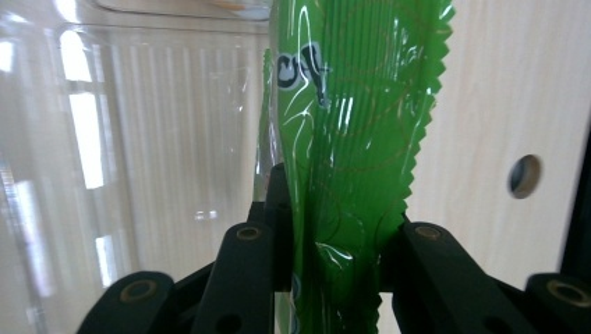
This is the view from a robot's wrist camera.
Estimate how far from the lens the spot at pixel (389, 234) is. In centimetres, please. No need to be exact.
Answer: about 7 cm
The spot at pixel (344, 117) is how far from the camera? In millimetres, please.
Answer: about 66 mm
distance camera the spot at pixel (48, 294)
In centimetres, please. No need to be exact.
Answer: about 20 cm
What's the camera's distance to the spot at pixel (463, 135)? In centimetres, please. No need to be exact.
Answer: about 28 cm
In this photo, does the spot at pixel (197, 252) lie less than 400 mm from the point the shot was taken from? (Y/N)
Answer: Y
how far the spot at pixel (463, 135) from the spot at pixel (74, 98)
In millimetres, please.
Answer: about 308 mm
